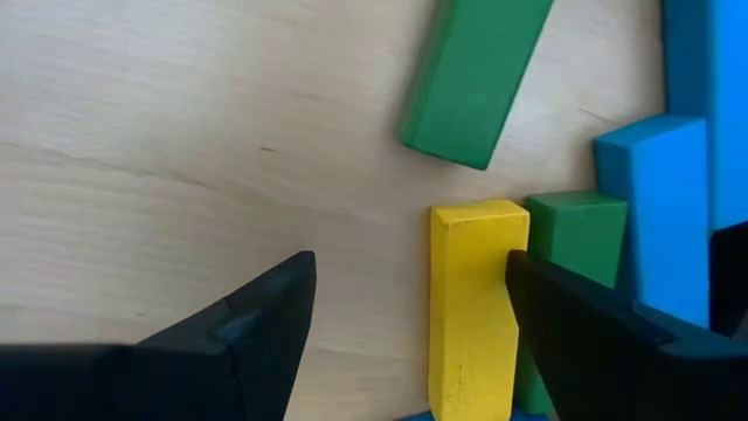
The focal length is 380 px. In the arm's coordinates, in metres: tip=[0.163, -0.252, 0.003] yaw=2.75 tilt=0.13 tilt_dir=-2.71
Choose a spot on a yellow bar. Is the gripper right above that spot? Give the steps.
Yellow bar: at (475, 301)
Where the gripper would land: (403, 258)
Error right in the image: about 0.020 m
Error up in the image: about -0.008 m
Image right, in the arm's axes = (cos(yaw), sin(yaw)) = (cos(2.75), sin(2.75)) = (-0.924, 0.382)
Image up, in the arm's axes = (-sin(yaw), cos(yaw)) = (-0.382, -0.924)
Move = error right * image right + error up * image up = 0.020 * (-0.924, 0.382) + (-0.008) * (-0.382, -0.924) = (-0.015, 0.015) m
Goal = tip + move = (0.163, -0.252) + (-0.015, 0.015) = (0.148, -0.237) m
Distance to move = sqrt((-0.015)^2 + 0.015^2) = 0.021 m
Lined up (within 0.02 m)? 0.021 >= 0.02, so no
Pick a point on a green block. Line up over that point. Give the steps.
Green block: at (588, 237)
Where the gripper would land: (403, 258)
Error right in the image: about 0.052 m
Error up in the image: about 0.011 m
Image right, in the arm's axes = (cos(yaw), sin(yaw)) = (cos(2.75), sin(2.75)) = (-0.924, 0.382)
Image up, in the arm's axes = (-sin(yaw), cos(yaw)) = (-0.382, -0.924)
Move = error right * image right + error up * image up = 0.052 * (-0.924, 0.382) + 0.011 * (-0.382, -0.924) = (-0.052, 0.010) m
Goal = tip + move = (0.163, -0.252) + (-0.052, 0.010) = (0.111, -0.242) m
Distance to move = sqrt((-0.052)^2 + 0.010^2) = 0.053 m
Lined up already (within 0.02 m)? 0.053 >= 0.02, so no
